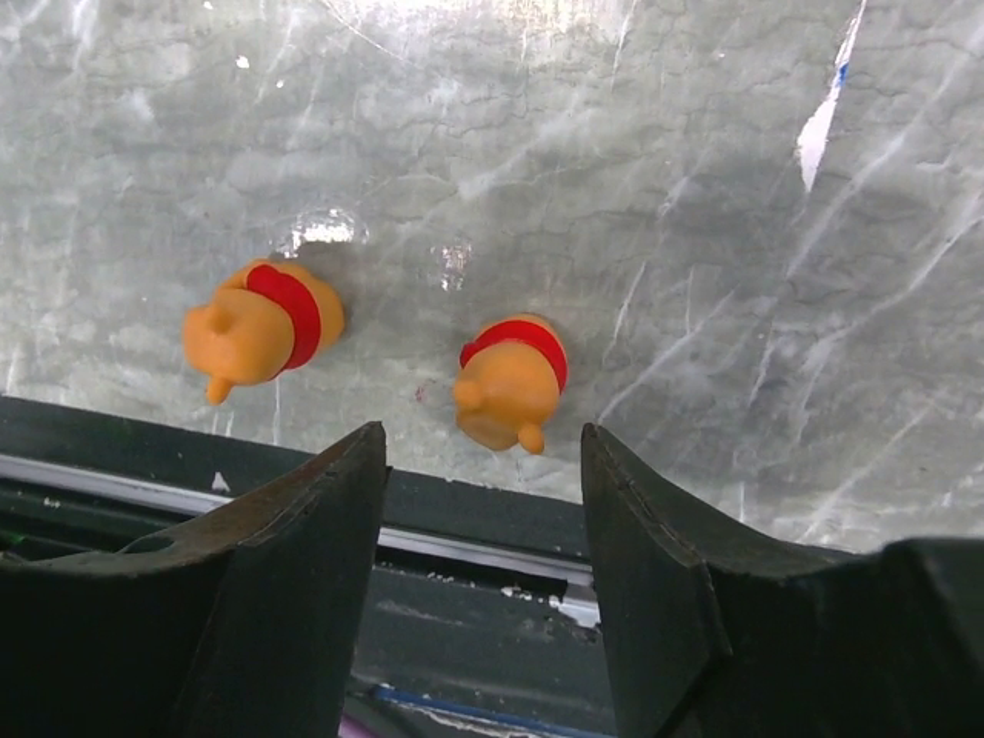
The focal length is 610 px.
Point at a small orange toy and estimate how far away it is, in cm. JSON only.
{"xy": [511, 383], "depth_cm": 13.6}
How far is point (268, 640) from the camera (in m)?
0.076
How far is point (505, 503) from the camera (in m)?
0.199
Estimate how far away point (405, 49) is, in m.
0.153
